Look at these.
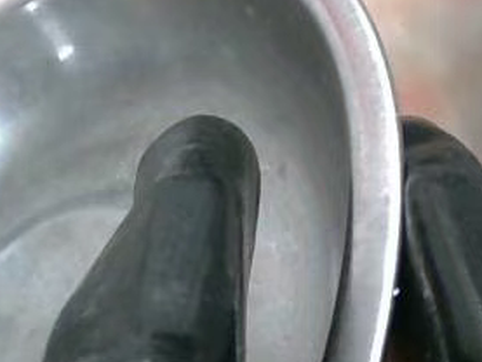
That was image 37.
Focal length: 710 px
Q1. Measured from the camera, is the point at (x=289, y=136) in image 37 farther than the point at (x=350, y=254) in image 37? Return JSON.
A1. {"value": true}

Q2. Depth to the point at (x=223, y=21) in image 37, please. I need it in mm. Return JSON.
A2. {"value_mm": 158}

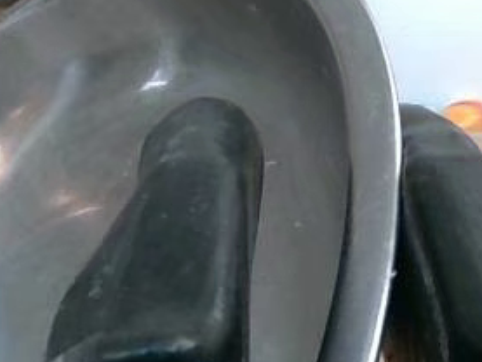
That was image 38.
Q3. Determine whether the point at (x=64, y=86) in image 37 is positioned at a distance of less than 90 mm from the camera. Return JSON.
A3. {"value": false}

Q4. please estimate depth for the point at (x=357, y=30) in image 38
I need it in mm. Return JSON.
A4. {"value_mm": 96}

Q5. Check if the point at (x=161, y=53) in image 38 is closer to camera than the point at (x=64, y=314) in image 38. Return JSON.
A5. {"value": false}

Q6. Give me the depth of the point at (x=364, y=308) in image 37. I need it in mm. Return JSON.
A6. {"value_mm": 66}

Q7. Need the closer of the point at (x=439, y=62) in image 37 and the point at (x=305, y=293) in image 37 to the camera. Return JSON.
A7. {"value": "point at (x=305, y=293) in image 37"}

